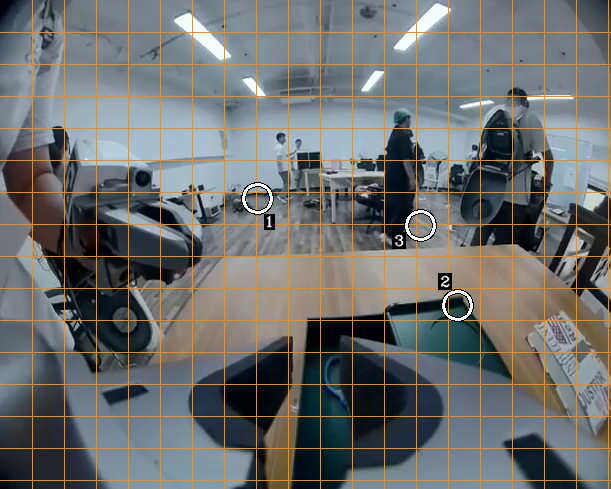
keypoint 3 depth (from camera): 8.3 feet.
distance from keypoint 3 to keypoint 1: 15.2 feet.
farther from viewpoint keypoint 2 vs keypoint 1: Keypoint 1.
